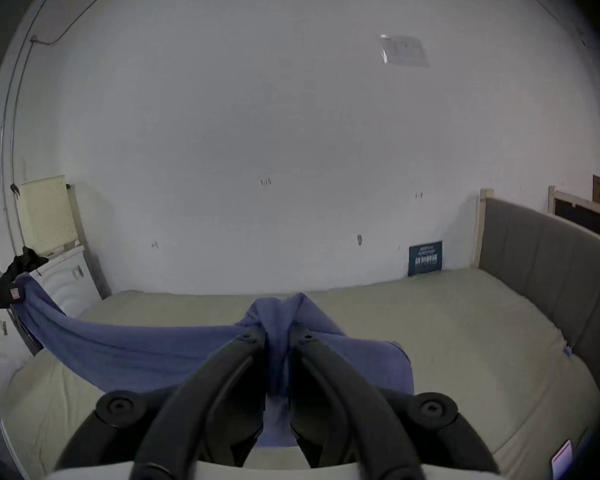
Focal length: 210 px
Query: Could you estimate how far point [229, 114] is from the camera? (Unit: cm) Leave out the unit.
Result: 70.4
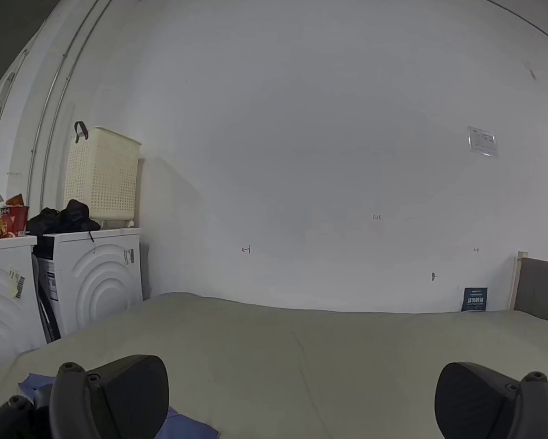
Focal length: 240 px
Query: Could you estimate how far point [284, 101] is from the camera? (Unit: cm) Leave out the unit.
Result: 121.2
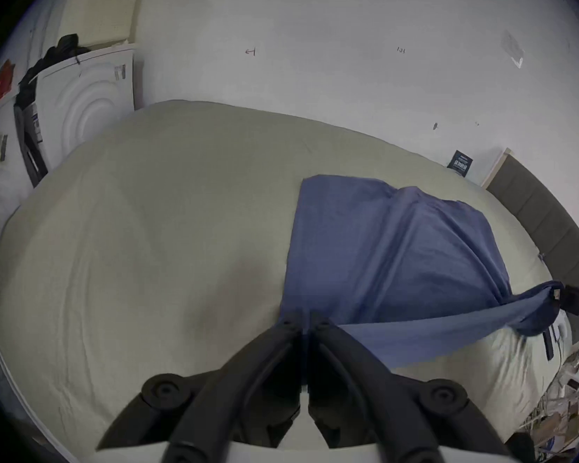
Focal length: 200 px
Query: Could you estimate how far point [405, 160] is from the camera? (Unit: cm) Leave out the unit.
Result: 68.7
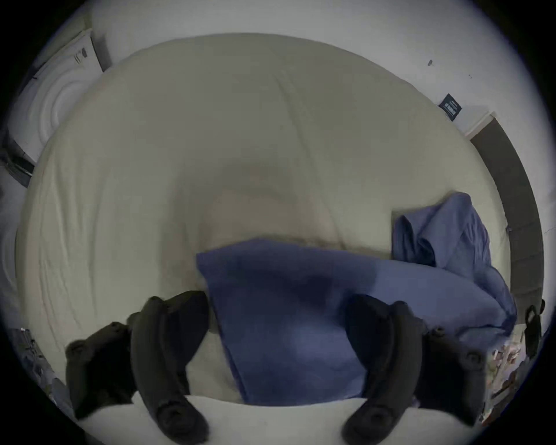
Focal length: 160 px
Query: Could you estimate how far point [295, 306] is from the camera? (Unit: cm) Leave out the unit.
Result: 9.3
